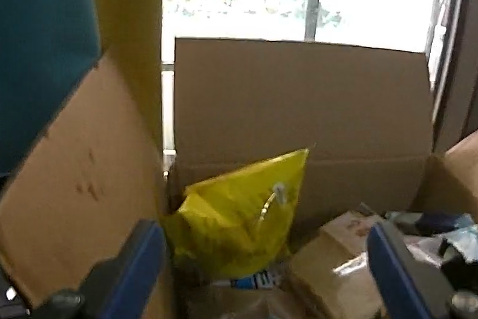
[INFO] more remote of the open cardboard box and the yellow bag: The open cardboard box.
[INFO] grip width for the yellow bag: 94 millimetres.
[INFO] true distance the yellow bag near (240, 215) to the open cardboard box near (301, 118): 131 millimetres.
